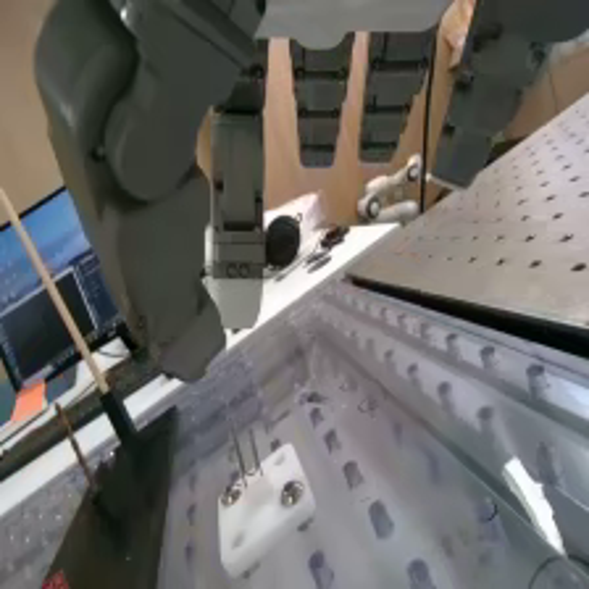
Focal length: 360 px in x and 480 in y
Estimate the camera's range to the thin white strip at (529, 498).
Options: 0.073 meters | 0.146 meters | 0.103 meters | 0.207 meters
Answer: 0.103 meters
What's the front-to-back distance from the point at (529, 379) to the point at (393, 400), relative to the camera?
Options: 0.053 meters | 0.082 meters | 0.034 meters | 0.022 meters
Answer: 0.034 meters
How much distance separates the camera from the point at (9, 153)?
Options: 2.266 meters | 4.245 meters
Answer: 2.266 meters
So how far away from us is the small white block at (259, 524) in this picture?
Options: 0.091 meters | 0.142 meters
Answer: 0.142 meters
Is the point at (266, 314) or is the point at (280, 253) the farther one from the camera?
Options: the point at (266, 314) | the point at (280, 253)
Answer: the point at (280, 253)
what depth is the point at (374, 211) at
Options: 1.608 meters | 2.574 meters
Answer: 2.574 meters
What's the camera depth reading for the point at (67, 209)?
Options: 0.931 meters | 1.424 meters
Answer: 0.931 meters
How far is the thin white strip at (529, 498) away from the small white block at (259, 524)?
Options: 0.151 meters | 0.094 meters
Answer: 0.094 meters
